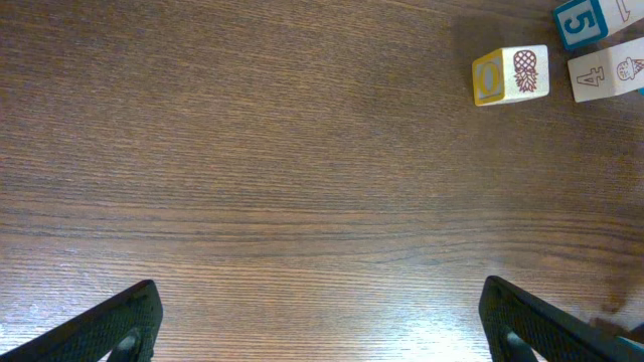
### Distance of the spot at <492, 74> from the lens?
~20.0 cm

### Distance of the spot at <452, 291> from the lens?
~23.0 cm

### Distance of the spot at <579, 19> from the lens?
~20.9 cm

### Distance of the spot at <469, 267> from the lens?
~23.0 cm

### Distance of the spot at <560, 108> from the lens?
~23.1 cm

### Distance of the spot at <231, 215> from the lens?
~20.3 cm

